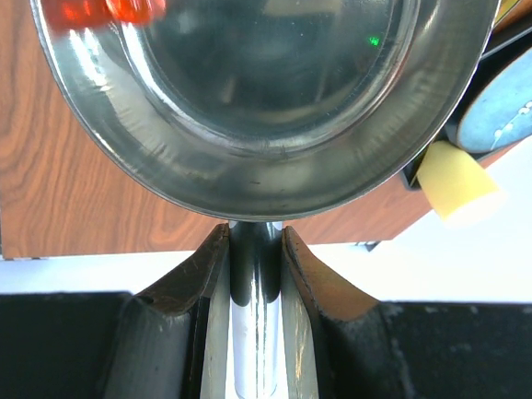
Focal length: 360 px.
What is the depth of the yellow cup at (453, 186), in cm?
46.5
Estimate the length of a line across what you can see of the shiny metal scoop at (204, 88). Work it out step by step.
Actual size ≈ 11.9 cm
Opposite edges: (62, 88), (464, 88)
Apparent size = 464 - 62 = 402 px
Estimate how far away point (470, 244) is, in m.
0.653
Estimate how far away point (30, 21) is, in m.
0.231
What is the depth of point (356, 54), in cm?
12.2
